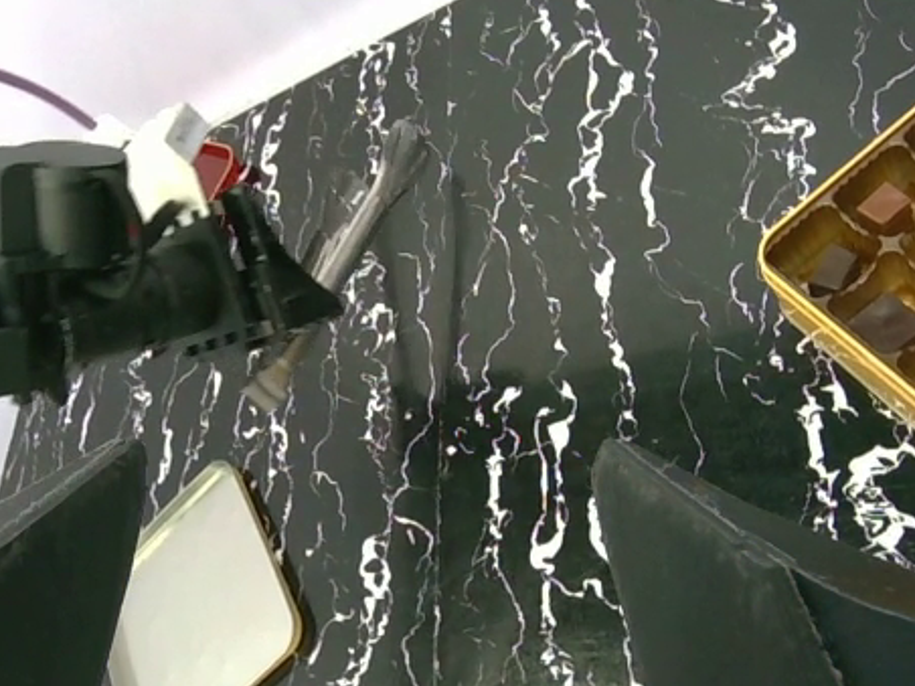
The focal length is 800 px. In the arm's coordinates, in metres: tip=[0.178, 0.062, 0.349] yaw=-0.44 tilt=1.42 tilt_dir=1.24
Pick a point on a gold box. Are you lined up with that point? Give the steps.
Gold box: at (784, 258)
Going straight down, the gripper lands at: (781, 667)
Offset right in the picture ≈ 0.060 m
Offset up in the picture ≈ 0.193 m
Picture right, in the arm's axes = (cos(yaw), sin(yaw)) = (cos(-0.44), sin(-0.44)) = (0.905, -0.426)
Picture up, in the arm's axes = (-sin(yaw), cos(yaw)) = (0.426, 0.905)
Move = offset right · picture right + offset up · picture up = 0.060 · (0.905, -0.426) + 0.193 · (0.426, 0.905) = (0.137, 0.149) m
Target = tip + move = (0.178, 0.062) + (0.137, 0.149) = (0.315, 0.211) m
Length of the move = √(0.137² + 0.149²) = 0.202 m
Lined up (within 0.02 m)? 0.202 ≥ 0.02, so no
